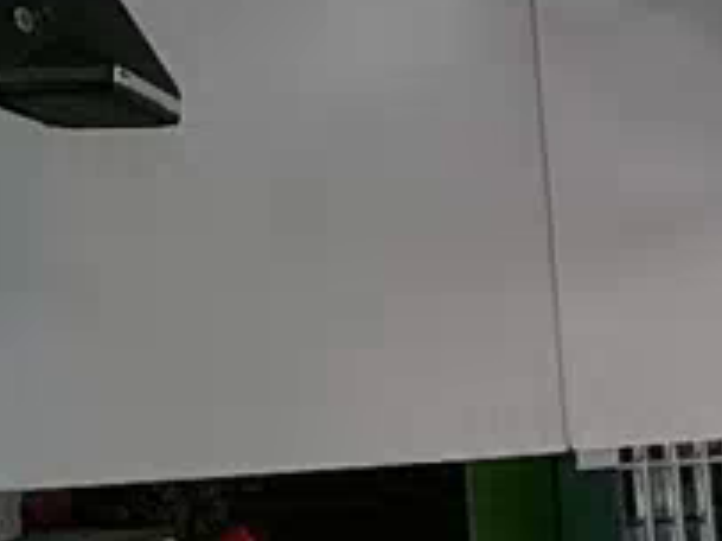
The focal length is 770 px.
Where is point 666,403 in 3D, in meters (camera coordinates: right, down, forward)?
(0.146, 0.064, 0.345)

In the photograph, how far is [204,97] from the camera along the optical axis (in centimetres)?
41.8

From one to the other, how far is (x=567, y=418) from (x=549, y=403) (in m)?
0.011

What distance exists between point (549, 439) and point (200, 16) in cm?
27.7

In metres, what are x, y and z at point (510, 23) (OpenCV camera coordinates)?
(0.075, -0.123, 0.384)

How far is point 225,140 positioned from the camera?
413 mm

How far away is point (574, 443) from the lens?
353 mm

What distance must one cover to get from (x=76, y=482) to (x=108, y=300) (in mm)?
92

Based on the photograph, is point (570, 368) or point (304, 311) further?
point (304, 311)

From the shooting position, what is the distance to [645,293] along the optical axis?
35.4 cm

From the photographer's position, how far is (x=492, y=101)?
382 millimetres

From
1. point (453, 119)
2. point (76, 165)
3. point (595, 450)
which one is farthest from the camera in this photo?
point (76, 165)

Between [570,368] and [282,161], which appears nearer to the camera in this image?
[570,368]

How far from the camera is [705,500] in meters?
0.969

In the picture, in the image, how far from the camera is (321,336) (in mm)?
390

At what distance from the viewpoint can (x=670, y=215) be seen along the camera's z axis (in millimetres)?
355

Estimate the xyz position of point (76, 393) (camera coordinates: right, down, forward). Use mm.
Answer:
(-140, 63, 418)

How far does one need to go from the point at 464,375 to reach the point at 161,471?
0.159m

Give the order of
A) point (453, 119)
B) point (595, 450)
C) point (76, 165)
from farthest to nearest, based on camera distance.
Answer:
point (76, 165)
point (453, 119)
point (595, 450)

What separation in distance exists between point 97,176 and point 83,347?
87 mm

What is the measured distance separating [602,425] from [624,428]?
0.41 inches

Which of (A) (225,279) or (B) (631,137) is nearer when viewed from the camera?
(B) (631,137)

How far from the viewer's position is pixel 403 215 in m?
0.387
